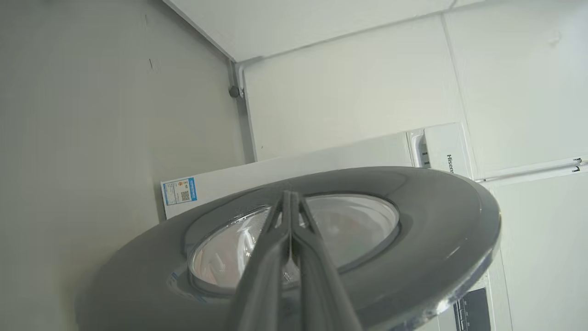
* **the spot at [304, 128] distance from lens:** 105 centimeters
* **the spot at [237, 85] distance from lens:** 113 centimeters
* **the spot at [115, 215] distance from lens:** 48 centimeters
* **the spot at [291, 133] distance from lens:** 107 centimeters
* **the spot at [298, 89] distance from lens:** 106 centimeters
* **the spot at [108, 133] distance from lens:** 49 centimeters
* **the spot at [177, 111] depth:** 73 centimeters
